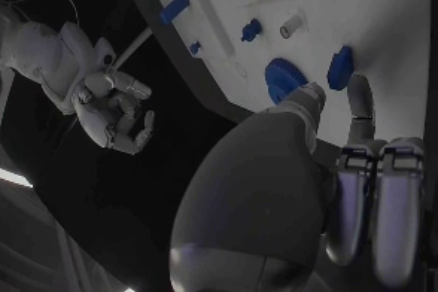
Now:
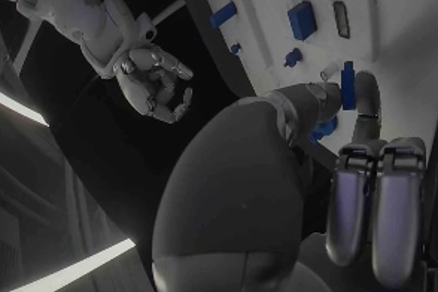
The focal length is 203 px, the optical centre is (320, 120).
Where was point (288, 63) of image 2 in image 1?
[245, 37]
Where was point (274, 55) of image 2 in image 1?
[234, 39]
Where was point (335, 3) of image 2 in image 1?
out of view
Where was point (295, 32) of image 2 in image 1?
out of view
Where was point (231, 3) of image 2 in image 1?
out of view
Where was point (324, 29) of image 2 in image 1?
out of view
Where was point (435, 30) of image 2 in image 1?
out of view
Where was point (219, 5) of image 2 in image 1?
out of view
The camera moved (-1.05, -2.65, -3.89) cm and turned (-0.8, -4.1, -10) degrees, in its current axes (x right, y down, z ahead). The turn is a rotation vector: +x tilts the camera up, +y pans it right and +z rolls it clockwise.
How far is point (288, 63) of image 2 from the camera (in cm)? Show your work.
In image 1: (245, 37)
Lens distortion: too large to triangulate
Depth by eye ~ 22.7 cm
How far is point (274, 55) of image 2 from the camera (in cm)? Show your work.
In image 1: (234, 39)
Lens distortion: too large to triangulate
Depth by eye ~ 28.0 cm
